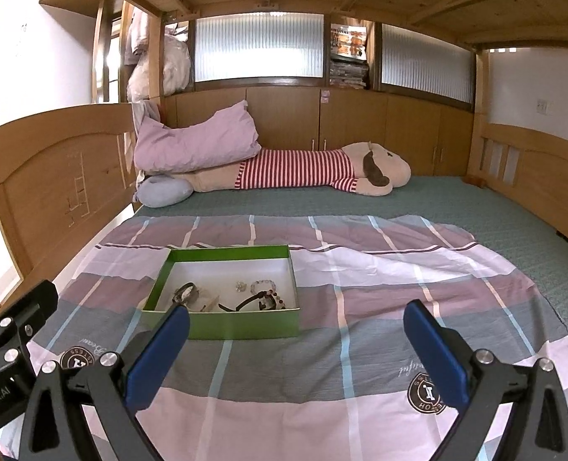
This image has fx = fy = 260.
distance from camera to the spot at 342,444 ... 0.246 m.
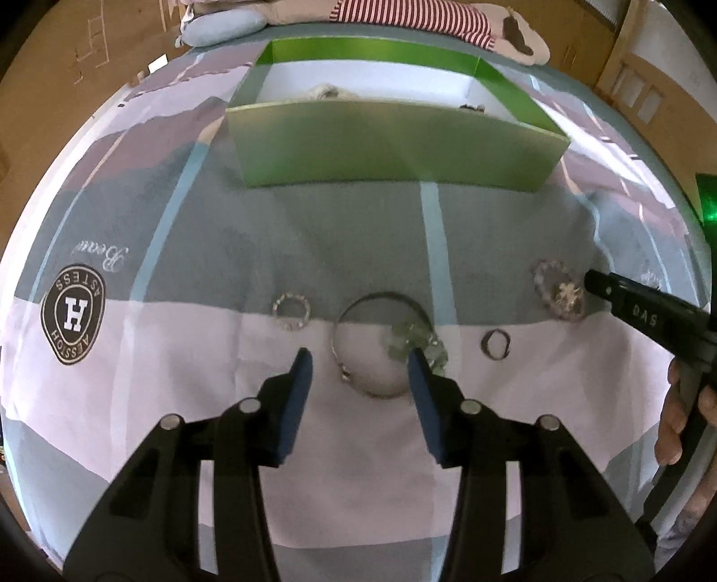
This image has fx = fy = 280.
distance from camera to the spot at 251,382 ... 0.132 m.
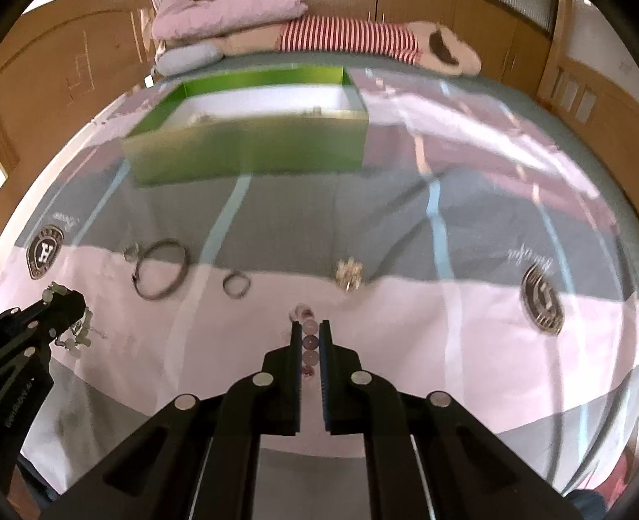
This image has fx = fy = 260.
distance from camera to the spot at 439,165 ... 0.289 m.
